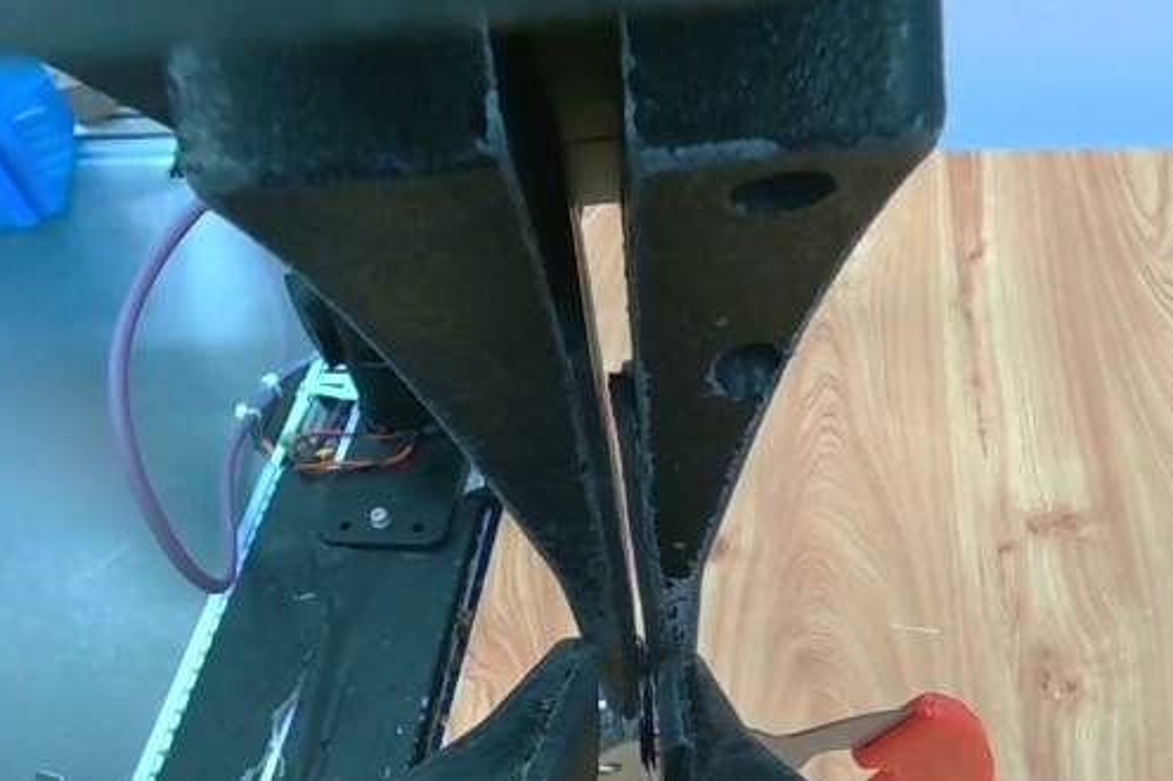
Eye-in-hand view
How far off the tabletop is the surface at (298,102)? ~382 mm
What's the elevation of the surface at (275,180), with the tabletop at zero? ~379 mm
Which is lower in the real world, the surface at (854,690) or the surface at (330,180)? the surface at (854,690)
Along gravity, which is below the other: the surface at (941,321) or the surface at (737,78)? the surface at (941,321)
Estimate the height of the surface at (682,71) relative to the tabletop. ~381 mm
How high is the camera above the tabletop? ~414 mm
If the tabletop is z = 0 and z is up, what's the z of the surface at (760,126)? ~378 mm
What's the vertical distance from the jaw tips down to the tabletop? ~285 mm
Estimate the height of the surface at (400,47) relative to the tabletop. ~384 mm
